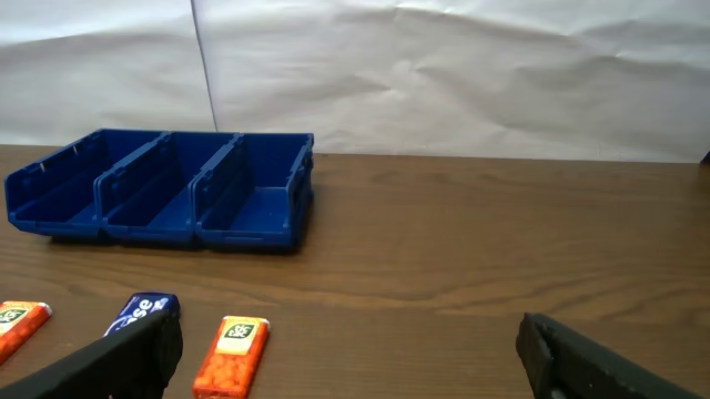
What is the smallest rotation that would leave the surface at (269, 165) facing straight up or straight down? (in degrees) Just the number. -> 88
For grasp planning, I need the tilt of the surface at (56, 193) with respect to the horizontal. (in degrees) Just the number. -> 87
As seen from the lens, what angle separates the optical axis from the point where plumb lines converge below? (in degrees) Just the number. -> 60
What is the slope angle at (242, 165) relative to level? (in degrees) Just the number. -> 90
